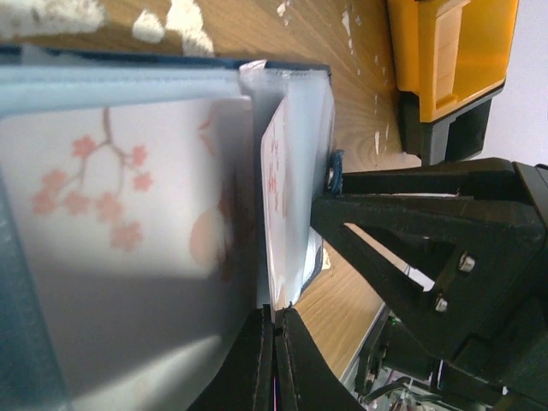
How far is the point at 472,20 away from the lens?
0.933ft

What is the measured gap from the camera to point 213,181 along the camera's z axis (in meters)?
0.07

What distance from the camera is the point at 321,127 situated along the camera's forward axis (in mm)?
128

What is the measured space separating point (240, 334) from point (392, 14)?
9.01 inches

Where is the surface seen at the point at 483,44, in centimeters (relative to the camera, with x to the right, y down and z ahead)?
(17.4, -13.6, 27.4)

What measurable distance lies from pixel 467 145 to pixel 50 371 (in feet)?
1.34

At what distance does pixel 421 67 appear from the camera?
22.5cm

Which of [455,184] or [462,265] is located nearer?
[462,265]

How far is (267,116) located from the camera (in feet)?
0.30

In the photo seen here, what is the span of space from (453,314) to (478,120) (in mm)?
316

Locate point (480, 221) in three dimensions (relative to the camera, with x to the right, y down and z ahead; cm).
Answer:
(6.7, 0.4, 10.7)

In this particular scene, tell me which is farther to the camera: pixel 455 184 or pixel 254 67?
pixel 455 184

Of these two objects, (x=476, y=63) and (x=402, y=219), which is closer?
(x=402, y=219)

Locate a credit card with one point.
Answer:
(276, 184)

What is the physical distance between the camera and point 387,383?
43.7 centimetres

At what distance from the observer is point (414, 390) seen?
40.0 cm

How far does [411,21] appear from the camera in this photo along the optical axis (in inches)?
8.25
